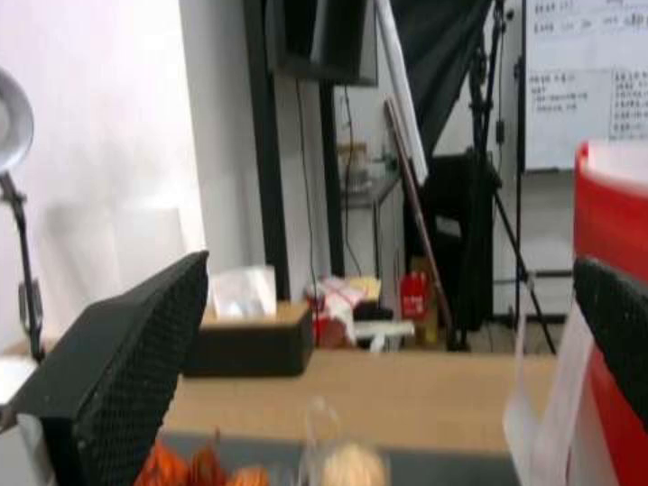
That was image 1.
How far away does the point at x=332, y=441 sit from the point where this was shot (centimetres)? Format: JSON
{"answer_cm": 59.8}

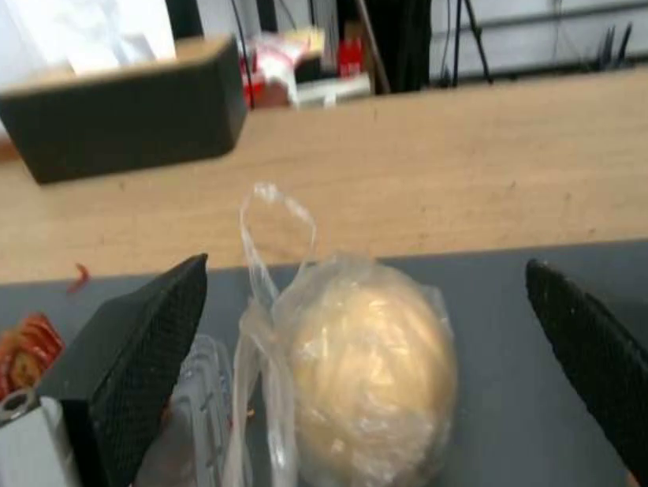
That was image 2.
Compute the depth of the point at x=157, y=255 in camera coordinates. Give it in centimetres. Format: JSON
{"answer_cm": 28.1}

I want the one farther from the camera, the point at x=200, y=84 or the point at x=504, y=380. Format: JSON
{"answer": "point at x=200, y=84"}

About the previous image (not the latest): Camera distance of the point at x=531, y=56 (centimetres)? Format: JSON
{"answer_cm": 223.4}

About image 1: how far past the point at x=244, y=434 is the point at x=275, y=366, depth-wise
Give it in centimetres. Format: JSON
{"answer_cm": 12.1}

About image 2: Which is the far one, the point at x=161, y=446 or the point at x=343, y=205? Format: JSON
{"answer": "point at x=343, y=205"}

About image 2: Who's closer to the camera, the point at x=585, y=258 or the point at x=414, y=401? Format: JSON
{"answer": "point at x=414, y=401"}

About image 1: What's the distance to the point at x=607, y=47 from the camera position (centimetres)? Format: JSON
{"answer_cm": 212.1}

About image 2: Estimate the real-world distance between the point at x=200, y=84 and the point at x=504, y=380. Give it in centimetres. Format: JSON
{"answer_cm": 31.3}

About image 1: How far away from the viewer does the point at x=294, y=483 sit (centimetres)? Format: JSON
{"answer_cm": 53.6}

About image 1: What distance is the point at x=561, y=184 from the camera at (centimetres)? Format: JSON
{"answer_cm": 247.3}

